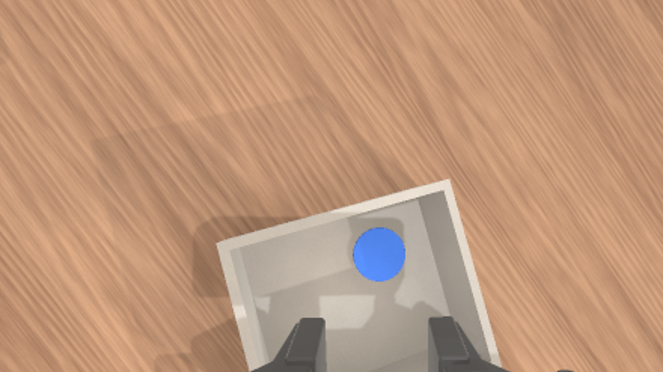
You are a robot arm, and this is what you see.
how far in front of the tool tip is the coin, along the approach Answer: 9.5 centimeters.
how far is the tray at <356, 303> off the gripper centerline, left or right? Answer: Left by 0.9 centimeters.
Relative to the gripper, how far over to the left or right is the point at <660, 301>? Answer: Right by 16.4 centimeters.
